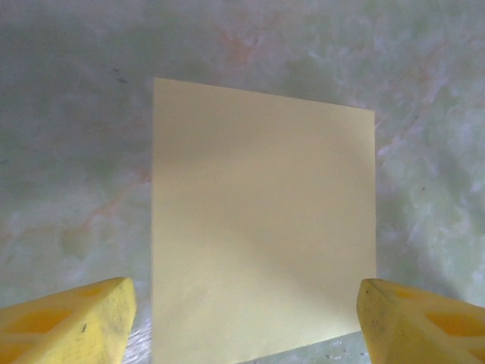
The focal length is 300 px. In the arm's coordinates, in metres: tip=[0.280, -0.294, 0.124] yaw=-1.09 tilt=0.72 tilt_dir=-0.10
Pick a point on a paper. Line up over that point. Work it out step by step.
Paper: at (263, 216)
Where the gripper would land: (173, 237)
Error right in the image ≈ 0.066 m
Error up in the image ≈ 0.013 m
Image right, in the arm's axes = (cos(yaw), sin(yaw)) = (cos(-1.09), sin(-1.09)) = (0.462, -0.887)
Image up, in the arm's axes = (-sin(yaw), cos(yaw)) = (0.887, 0.462)
Move = error right × image right + error up × image up = 0.066 × (0.462, -0.887) + 0.013 × (0.887, 0.462) = (0.042, -0.053) m
Target = tip + move = (0.280, -0.294) + (0.042, -0.053) = (0.322, -0.347) m
Length of the move = √(0.042² + (-0.053)²) = 0.068 m
Lined up before the move (within 0.02 m)? 0.068 ≥ 0.02, so no
